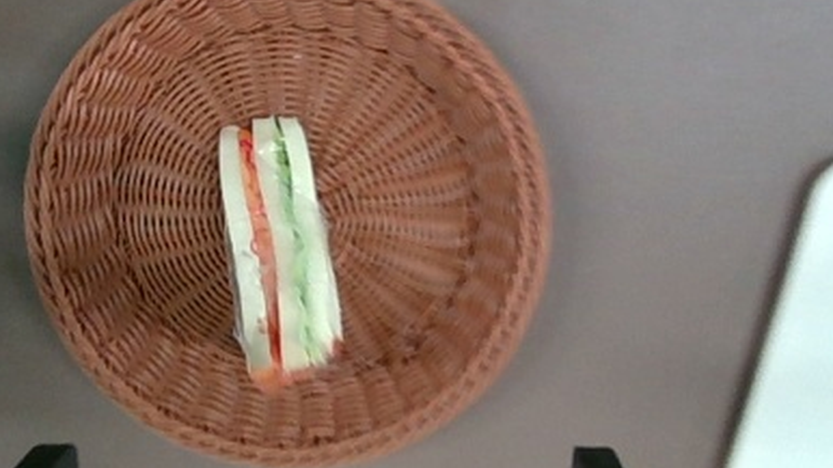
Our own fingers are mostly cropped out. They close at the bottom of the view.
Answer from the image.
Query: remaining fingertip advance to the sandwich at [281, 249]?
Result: Roughly 28.0 cm.
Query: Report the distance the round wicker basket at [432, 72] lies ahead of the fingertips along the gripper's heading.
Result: The round wicker basket at [432, 72] is 32.7 cm ahead.
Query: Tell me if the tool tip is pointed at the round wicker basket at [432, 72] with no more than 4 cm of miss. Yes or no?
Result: No.
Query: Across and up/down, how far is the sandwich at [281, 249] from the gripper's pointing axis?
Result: To center the sandwich at [281, 249] on the tool axis, the gripper moves 4.6 cm left and 2.5 cm down.
